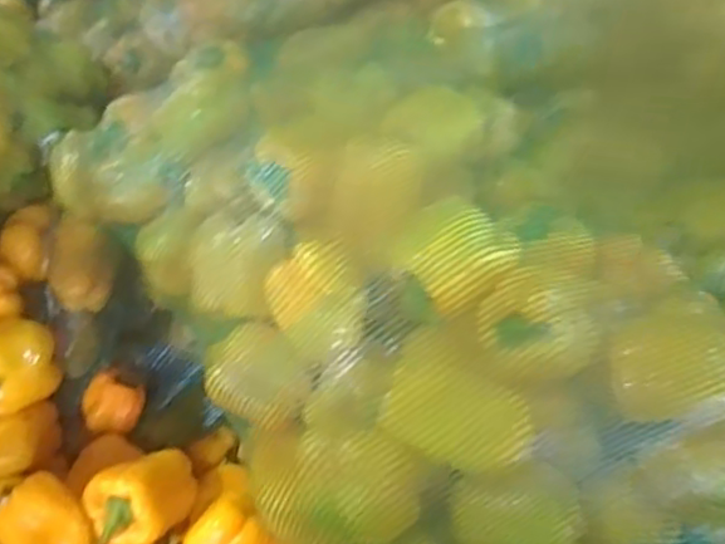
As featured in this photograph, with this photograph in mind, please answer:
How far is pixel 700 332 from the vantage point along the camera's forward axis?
0.60 meters

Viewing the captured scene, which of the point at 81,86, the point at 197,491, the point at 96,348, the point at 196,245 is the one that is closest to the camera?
the point at 196,245

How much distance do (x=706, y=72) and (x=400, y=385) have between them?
28.04 inches

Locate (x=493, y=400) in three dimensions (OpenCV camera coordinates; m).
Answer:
(0.100, 0.099, 0.595)

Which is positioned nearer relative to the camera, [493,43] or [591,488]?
[591,488]

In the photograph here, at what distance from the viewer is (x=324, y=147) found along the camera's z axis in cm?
75.1

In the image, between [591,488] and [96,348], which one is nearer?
[591,488]

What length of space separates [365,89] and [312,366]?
0.965ft

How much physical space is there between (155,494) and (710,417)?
499 millimetres

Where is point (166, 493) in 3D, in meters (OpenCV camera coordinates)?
(-0.196, 0.221, 0.755)

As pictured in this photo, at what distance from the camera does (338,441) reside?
0.59m

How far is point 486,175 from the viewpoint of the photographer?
76.8cm

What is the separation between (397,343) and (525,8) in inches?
24.59

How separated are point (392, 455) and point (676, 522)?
0.23m

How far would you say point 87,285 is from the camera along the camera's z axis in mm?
848

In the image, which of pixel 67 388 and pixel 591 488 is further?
pixel 67 388

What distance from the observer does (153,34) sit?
1.10m

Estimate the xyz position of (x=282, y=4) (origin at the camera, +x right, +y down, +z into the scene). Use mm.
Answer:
(-108, -359, 1037)

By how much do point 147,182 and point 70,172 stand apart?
4.45 inches

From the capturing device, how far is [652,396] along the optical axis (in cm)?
60.0

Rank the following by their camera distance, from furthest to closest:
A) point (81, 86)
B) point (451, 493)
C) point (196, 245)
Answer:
point (81, 86) > point (196, 245) > point (451, 493)

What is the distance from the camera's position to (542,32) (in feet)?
3.51

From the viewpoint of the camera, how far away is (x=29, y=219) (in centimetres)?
91.2
